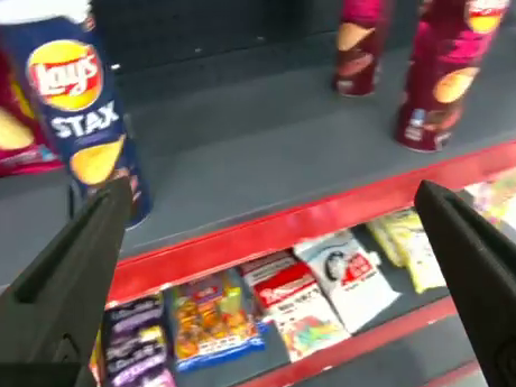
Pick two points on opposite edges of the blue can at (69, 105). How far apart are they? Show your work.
Physical size ≈ 6.3 cm
Edge pixels: (42, 121), (114, 81)
Size in the image = √((114 − 42)² + (121 − 81)²) = 82 px
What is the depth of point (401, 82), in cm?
55.0
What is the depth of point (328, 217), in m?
0.381
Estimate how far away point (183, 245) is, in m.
0.347
